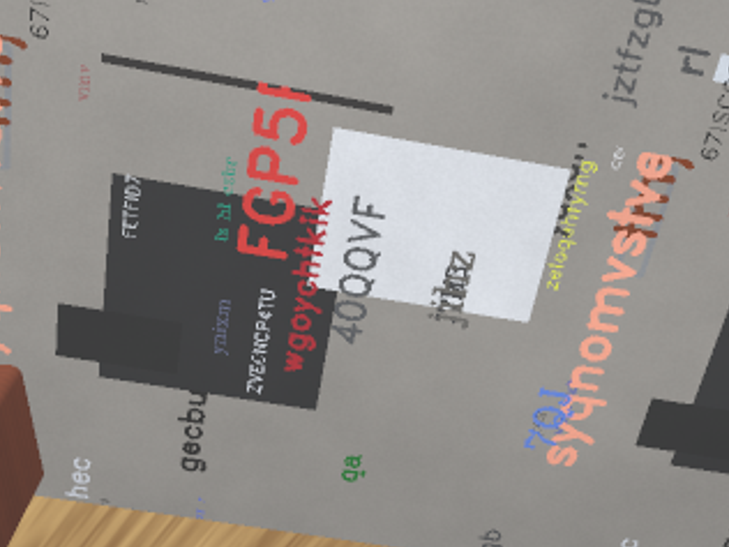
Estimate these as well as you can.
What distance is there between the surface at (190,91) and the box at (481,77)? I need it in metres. Just about 0.059 m.
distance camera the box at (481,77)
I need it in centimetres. Around 19.5 cm.
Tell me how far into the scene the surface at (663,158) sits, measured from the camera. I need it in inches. Approximately 7.9 in.
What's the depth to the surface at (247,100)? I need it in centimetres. Its depth is about 19.9 cm.
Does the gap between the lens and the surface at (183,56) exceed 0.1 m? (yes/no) Yes
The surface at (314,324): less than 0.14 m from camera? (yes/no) No
